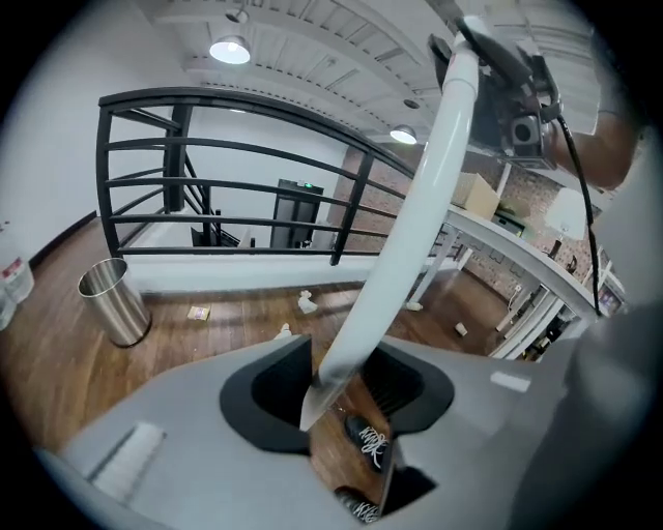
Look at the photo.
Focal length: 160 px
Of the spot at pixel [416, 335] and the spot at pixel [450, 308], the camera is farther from the spot at pixel [450, 308].
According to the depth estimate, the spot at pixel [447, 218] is 0.55 m from the camera.
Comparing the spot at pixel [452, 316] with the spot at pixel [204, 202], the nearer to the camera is the spot at pixel [452, 316].
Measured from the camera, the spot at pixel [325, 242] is 6.61 m away.
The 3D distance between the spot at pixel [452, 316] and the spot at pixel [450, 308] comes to 0.11 m.
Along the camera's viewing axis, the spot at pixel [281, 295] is 0.91 m out.
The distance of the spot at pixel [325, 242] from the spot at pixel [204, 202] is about 4.75 m.
